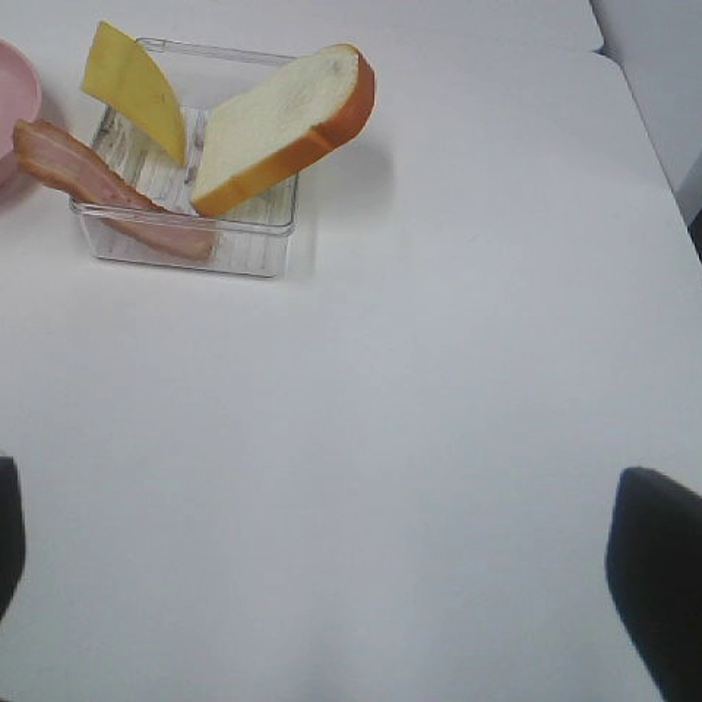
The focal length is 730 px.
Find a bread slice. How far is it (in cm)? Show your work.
Location: (312, 106)
Opposite edges: (196, 176), (371, 70)
Apparent size = sqrt((371 - 196)**2 + (176 - 70)**2) = 205 px
Real size ~ 13.0 cm
Depth = focal length * real size / apparent size = 730 * 13.0 / 205 = 46.3 cm
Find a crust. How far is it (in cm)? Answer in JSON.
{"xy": [328, 135], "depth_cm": 42.9}
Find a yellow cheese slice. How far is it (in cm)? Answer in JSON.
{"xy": [123, 76], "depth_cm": 49.1}
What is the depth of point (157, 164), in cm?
51.1
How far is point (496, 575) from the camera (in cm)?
35.1
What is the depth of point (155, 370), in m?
0.409
